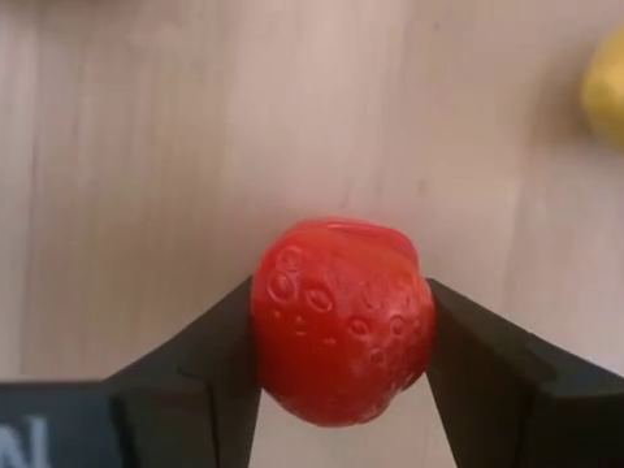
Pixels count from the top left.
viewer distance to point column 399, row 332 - 8.4 centimeters
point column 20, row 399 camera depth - 3.5 centimeters
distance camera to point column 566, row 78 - 13.3 centimeters
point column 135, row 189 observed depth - 11.2 centimeters
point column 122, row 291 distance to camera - 11.5 centimeters
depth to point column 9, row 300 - 10.9 centimeters
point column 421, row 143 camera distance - 12.6 centimeters
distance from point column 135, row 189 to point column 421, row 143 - 8.3 centimeters
